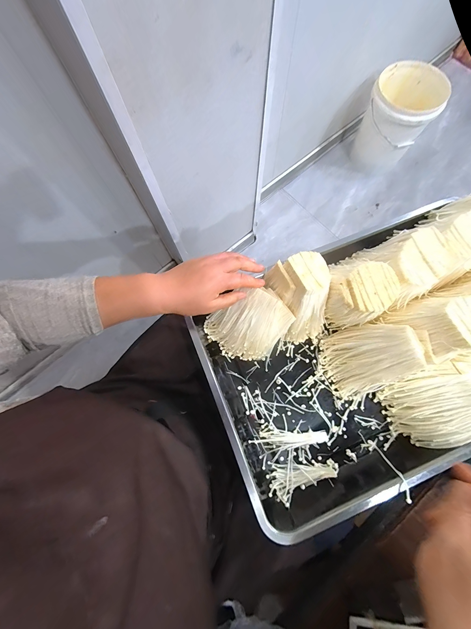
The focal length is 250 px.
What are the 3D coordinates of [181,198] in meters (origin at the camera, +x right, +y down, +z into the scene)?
(-0.153, -0.326, 0.708)

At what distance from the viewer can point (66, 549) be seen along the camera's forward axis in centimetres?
15.3

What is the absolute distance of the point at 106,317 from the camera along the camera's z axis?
344 millimetres

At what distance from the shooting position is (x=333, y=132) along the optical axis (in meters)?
1.296

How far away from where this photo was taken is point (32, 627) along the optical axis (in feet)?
0.392

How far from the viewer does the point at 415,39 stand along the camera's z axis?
1039 millimetres

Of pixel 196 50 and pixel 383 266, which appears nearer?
pixel 383 266

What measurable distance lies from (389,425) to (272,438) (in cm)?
20.0

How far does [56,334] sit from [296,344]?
38.1 cm

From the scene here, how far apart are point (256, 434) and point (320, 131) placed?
1.387 meters

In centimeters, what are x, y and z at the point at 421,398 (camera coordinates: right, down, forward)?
(29.7, 13.6, 39.4)

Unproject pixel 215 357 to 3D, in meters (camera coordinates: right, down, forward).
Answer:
(-0.039, 0.083, 0.467)

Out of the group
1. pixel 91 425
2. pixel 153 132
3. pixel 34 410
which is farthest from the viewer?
pixel 153 132

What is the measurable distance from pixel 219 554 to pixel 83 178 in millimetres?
818

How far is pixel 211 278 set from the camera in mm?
352

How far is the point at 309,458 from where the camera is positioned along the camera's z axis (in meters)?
0.405

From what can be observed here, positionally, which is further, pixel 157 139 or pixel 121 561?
pixel 157 139

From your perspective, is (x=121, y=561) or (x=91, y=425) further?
(x=91, y=425)

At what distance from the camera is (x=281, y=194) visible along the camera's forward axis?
1.311 metres

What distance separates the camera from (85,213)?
667 millimetres

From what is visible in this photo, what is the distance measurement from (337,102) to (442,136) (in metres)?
0.839

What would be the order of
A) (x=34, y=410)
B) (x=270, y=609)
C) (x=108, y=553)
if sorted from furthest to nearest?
(x=270, y=609) > (x=34, y=410) > (x=108, y=553)

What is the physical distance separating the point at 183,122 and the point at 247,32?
7.53 inches
